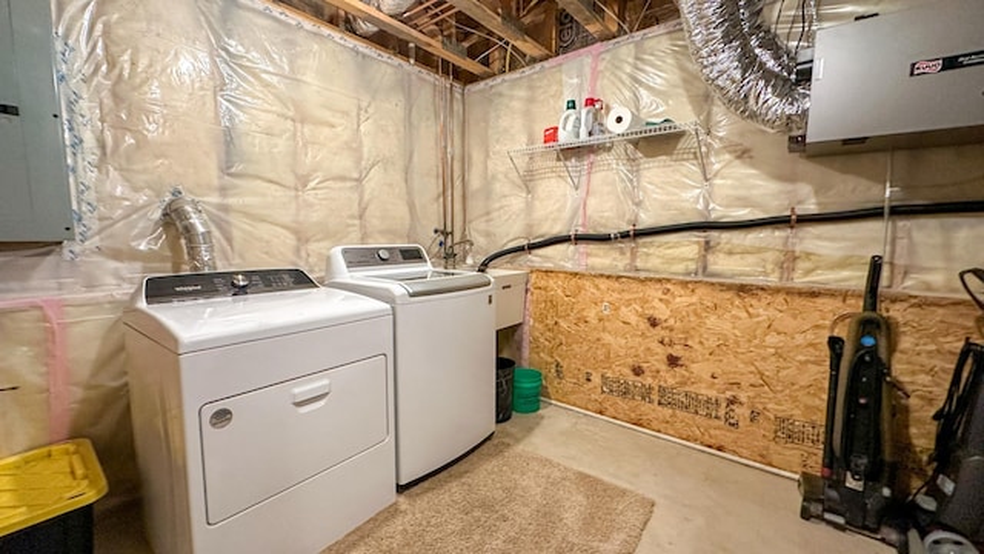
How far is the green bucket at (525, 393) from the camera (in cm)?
262.9
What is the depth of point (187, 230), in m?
1.730
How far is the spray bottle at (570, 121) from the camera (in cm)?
245.1
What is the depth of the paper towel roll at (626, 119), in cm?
222.2
